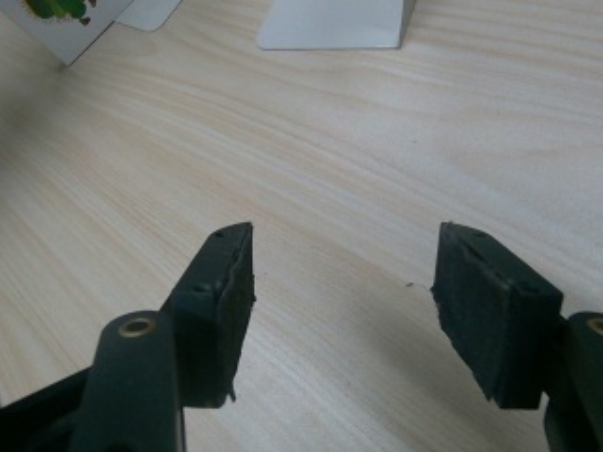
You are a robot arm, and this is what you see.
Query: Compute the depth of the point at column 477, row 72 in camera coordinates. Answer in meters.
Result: 0.169 m
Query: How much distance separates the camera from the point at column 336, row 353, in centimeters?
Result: 14.7 cm
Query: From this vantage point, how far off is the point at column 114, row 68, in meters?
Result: 0.271 m
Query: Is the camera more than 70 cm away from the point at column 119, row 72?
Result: nope
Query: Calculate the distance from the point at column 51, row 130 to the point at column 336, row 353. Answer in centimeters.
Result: 24.1 cm
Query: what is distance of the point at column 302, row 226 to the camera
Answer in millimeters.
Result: 173 mm
